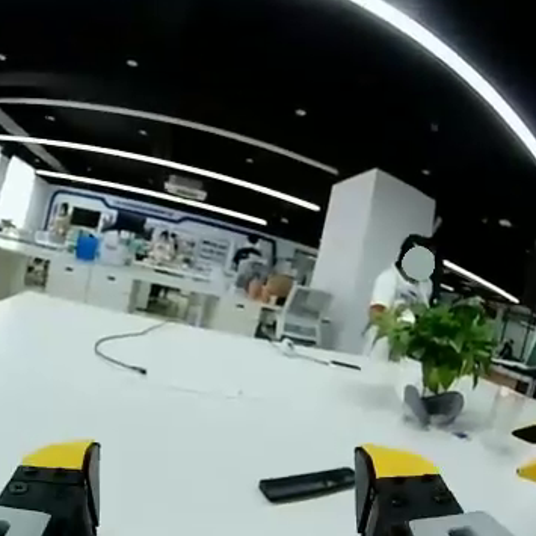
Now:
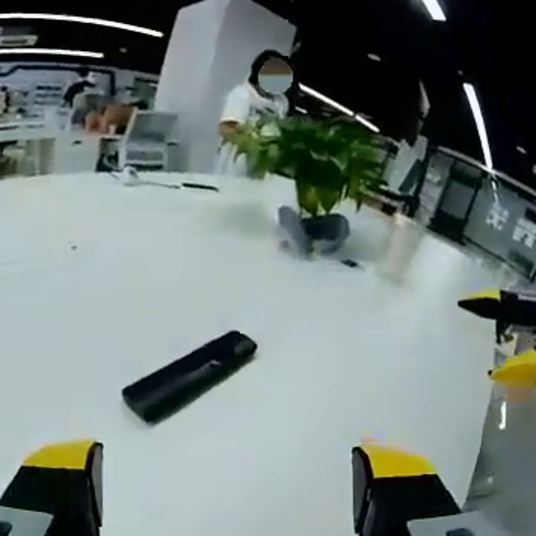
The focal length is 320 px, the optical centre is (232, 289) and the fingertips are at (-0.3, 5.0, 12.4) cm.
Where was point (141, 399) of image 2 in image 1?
[271, 488]
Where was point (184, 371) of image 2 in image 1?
[306, 481]
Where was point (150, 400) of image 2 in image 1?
[278, 492]
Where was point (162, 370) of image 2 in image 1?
[291, 477]
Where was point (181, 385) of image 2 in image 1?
[302, 489]
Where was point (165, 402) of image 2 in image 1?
[288, 495]
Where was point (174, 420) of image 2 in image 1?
[292, 507]
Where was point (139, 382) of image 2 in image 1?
[274, 479]
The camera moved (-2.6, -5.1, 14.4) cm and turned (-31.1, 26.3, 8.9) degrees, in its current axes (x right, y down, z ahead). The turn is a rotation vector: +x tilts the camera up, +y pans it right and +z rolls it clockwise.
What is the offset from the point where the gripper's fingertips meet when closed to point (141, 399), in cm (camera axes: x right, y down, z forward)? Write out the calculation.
Same point in image 1: (271, 488)
Lens distortion: too large to triangulate
Depth by eye ≈ 24.3 cm
Right of the camera ≈ -7.5 cm
Down from the camera ≈ 8.9 cm
From the fingertips = (right, down, depth) - fingertips = (-7.5, 8.9, 24.3) - (-0.3, 5.0, 12.4) = (-7.2, 3.9, 11.9) cm
Between the fingers? no
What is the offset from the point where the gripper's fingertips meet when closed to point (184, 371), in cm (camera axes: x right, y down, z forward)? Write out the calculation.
Same point in image 1: (306, 481)
Lens distortion: too large to triangulate
Depth by eye ≈ 28.4 cm
Right of the camera ≈ -4.5 cm
Down from the camera ≈ 7.5 cm
From the fingertips = (right, down, depth) - fingertips = (-4.5, 7.5, 28.4) - (-0.3, 5.0, 12.4) = (-4.2, 2.5, 16.0) cm
Between the fingers? no
